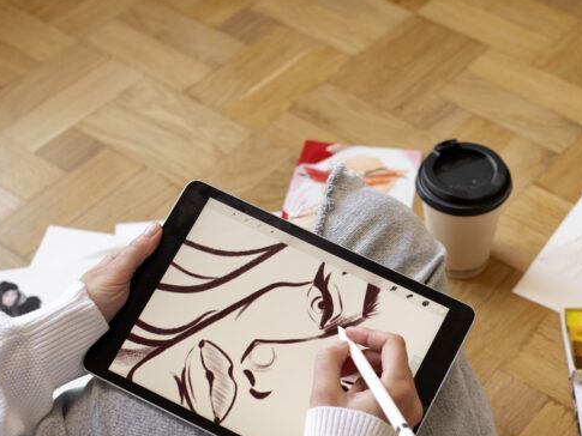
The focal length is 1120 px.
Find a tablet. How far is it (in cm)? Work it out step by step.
Pixel: (258, 321)
Edges: (111, 325), (472, 318)
Span in the image = sqrt((472 - 111)^2 + (325 - 318)^2) = 361 px
Real span ≈ 28.5 cm
Distance = focal length * real span / span in the image = 1120 * 28.5 / 361 = 88.4 cm
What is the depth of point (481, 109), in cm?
131.1
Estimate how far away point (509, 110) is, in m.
1.310
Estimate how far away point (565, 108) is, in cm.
131.3
